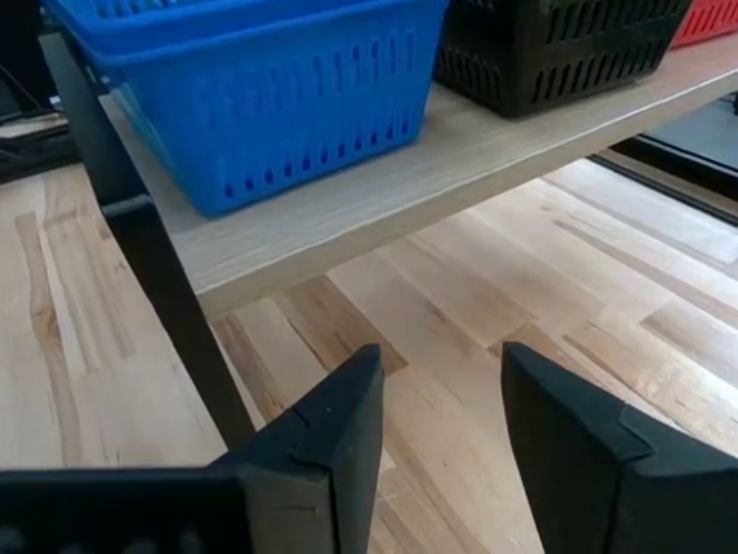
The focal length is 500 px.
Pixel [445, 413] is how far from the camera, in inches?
11.1 inches
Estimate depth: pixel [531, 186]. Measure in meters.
0.454 meters
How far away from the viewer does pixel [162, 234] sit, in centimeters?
12.8 centimeters
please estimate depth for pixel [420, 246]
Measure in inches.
15.8 inches
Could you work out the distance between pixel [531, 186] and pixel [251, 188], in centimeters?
34.0 centimeters
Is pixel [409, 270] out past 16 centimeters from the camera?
yes
